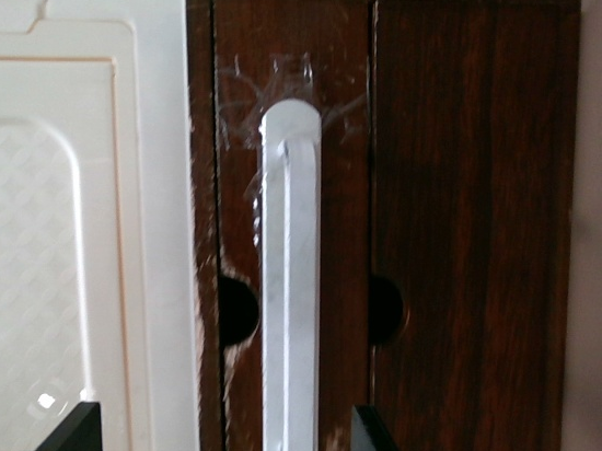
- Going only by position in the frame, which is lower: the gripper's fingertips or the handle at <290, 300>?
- The gripper's fingertips are lower in the frame.
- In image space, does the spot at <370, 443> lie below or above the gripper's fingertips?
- In the image, the spot at <370, 443> is below the gripper's fingertips.
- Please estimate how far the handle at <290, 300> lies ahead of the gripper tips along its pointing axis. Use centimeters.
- The handle at <290, 300>: 5.8 cm.
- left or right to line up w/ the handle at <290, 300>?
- My answer: right.
